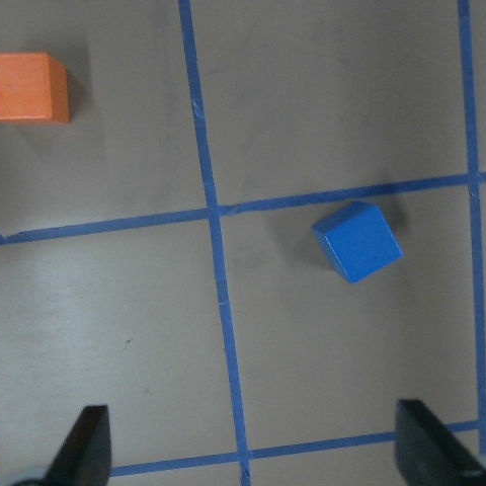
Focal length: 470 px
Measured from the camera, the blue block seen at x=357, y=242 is 0.381 m away.
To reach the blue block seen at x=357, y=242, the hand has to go right.
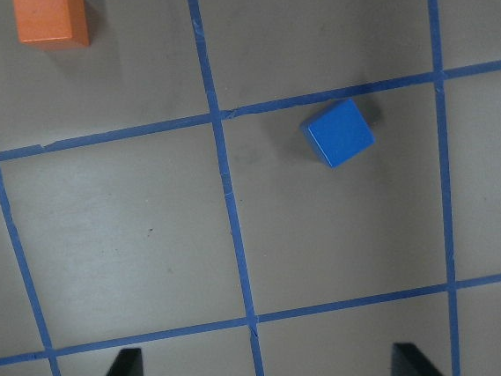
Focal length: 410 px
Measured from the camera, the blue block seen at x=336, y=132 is 0.390 m away.
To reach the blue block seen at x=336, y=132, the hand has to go right.
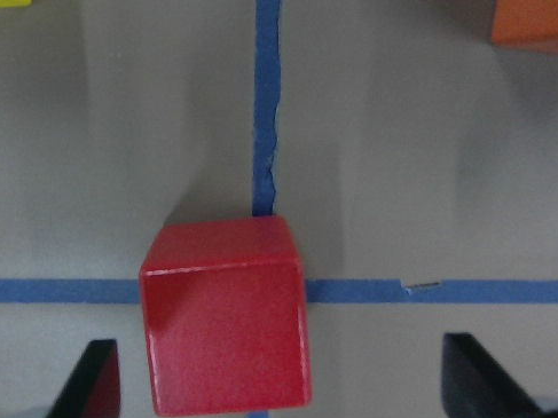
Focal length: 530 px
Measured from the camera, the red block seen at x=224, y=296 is 0.161 m away.
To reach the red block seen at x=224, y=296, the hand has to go left.
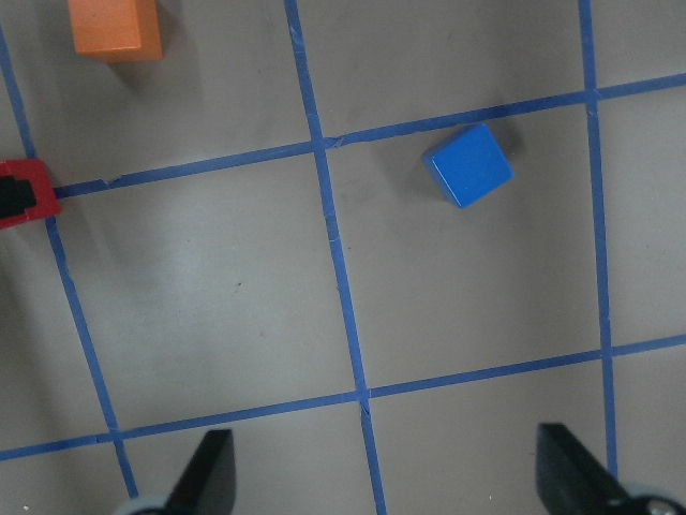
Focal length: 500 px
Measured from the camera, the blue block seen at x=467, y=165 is 0.388 m away.
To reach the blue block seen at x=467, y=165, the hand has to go right.
